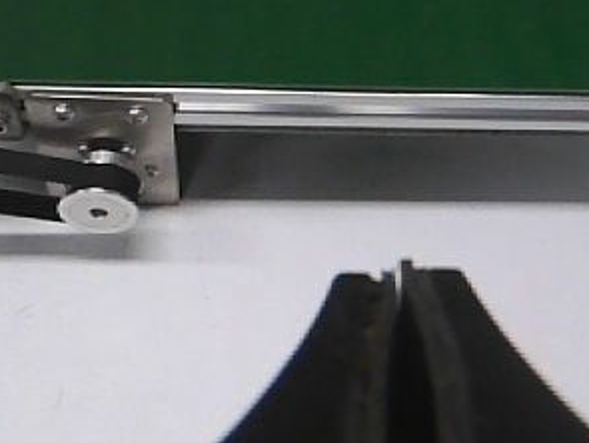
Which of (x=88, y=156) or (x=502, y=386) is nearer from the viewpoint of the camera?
(x=502, y=386)

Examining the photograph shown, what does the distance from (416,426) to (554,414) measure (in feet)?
0.08

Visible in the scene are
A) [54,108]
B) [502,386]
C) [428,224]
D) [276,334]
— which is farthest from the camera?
[428,224]

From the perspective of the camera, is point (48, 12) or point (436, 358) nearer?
point (436, 358)

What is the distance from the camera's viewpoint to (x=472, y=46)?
35.5 centimetres

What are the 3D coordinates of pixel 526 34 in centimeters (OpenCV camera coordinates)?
(8.7, -7.0, 35.9)

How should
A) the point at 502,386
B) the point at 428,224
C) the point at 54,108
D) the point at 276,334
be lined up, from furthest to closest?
1. the point at 428,224
2. the point at 276,334
3. the point at 54,108
4. the point at 502,386

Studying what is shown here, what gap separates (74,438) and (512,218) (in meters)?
0.18

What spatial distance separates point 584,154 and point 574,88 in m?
0.08

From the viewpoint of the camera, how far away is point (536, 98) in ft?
1.13

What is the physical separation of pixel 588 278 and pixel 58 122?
209mm

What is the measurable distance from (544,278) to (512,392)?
0.31 m

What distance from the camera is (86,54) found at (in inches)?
13.74

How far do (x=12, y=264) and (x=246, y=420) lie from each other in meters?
0.31

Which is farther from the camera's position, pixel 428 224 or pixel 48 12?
pixel 428 224

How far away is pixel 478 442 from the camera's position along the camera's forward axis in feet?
0.26

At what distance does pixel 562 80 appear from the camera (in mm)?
347

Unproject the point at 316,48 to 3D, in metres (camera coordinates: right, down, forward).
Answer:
(0.008, -0.063, 0.353)

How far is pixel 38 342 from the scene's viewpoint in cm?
36.8

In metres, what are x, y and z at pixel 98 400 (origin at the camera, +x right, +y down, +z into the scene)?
(-0.067, 0.061, 0.358)

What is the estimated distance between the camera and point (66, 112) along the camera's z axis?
347mm

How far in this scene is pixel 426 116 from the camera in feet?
1.15

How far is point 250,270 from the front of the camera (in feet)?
1.26
